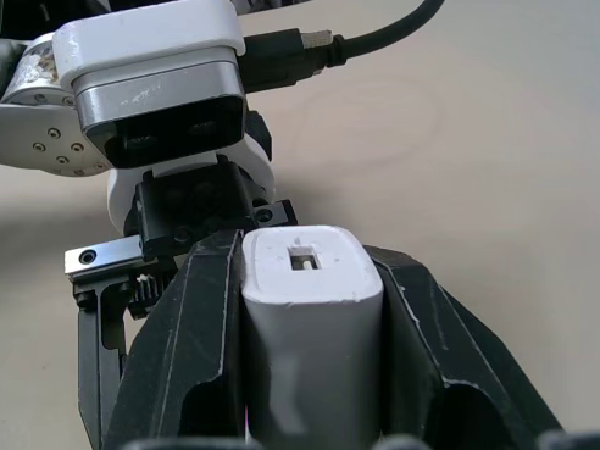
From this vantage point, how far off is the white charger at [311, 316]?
7.0 cm
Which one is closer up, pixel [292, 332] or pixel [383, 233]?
pixel [292, 332]
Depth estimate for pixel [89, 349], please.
13.5 cm
